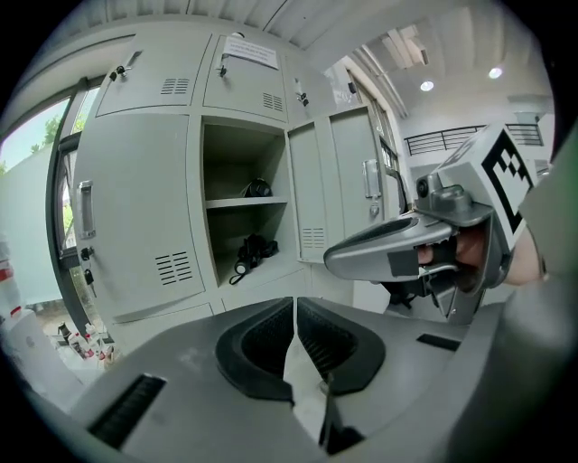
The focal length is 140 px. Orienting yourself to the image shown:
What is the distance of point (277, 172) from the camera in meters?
0.477

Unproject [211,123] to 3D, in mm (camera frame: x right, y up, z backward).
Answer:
(-203, 274, -267)

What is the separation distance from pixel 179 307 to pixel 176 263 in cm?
10.2

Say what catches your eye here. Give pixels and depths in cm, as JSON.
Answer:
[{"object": "umbrella", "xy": [250, 254], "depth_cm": 40.3}]

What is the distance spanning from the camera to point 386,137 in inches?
123.25

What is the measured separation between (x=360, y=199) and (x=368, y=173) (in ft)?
0.218

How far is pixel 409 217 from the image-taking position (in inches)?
4.15

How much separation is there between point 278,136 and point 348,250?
45.9 cm

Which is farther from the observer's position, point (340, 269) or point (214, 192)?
point (214, 192)

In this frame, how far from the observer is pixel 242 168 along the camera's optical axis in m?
0.689

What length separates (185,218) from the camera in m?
0.241

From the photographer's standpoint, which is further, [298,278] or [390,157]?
[390,157]

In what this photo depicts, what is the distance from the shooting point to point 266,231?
0.630m

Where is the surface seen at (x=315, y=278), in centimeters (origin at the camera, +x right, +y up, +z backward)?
(8.8, -17.0, -46.9)

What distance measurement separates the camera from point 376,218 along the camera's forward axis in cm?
29.6

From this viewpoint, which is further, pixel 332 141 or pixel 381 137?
pixel 381 137

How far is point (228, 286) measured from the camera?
0.302 meters

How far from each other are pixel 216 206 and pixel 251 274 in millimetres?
205
